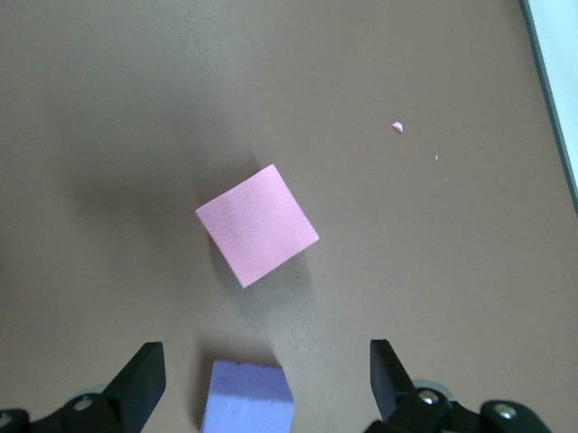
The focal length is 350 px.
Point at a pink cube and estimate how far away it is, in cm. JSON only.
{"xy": [256, 221], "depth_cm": 22.9}
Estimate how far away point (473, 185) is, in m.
0.33
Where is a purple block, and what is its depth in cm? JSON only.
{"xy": [249, 400], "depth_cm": 23.1}
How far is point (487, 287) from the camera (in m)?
0.32
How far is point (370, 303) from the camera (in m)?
0.30
